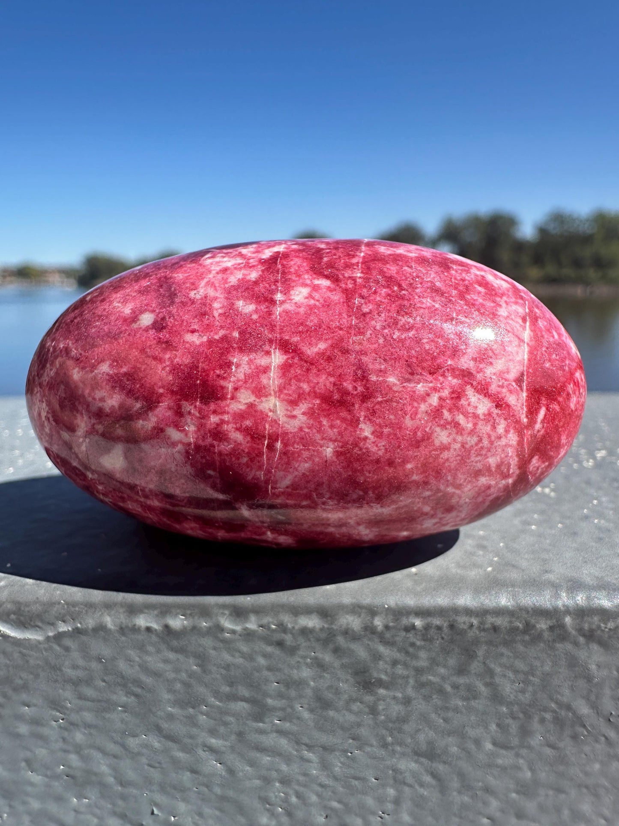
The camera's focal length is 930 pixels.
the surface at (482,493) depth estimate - 0.187 meters
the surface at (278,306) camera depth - 0.182 meters
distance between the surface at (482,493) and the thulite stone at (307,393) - 0.042 meters
